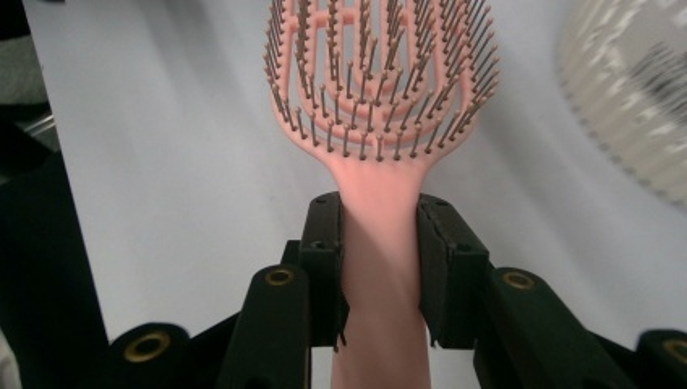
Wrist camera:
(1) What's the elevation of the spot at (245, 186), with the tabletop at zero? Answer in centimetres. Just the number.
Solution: 0
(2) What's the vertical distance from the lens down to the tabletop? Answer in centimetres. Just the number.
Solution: 18
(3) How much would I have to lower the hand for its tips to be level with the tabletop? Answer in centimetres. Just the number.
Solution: 7
